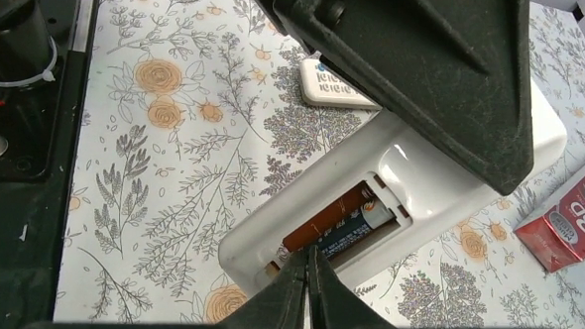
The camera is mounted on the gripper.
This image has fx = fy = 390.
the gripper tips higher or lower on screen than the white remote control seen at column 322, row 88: Lower.
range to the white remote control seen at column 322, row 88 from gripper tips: 25.8cm.
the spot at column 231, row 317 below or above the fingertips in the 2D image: Below.
